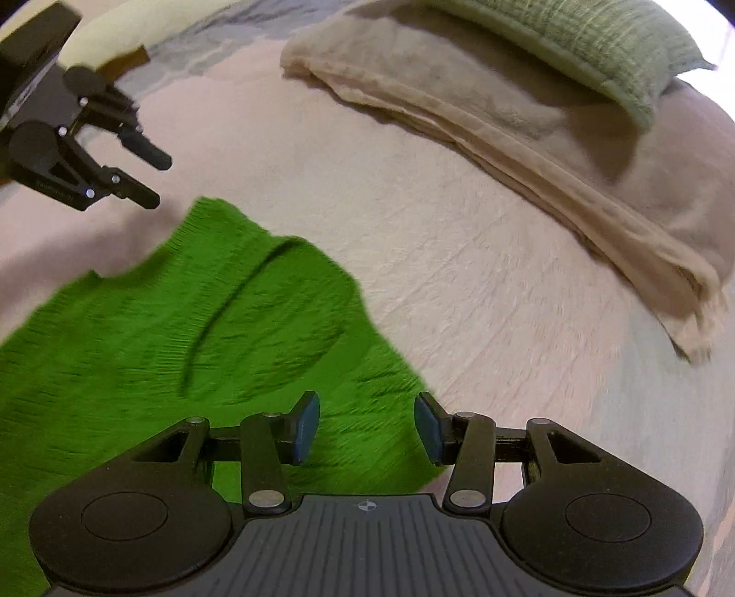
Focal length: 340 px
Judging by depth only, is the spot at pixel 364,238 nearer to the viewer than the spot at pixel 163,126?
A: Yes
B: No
A

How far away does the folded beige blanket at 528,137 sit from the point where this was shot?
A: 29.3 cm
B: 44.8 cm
A

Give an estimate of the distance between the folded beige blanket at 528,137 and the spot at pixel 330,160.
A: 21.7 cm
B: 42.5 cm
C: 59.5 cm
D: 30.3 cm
A

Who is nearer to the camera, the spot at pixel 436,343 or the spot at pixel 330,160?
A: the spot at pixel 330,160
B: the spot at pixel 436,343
B

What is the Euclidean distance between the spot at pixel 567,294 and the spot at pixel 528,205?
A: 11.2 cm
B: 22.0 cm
A

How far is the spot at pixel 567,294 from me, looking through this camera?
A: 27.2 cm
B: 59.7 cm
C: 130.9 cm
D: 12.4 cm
A

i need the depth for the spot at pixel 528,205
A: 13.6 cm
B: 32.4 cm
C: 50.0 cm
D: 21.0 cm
B

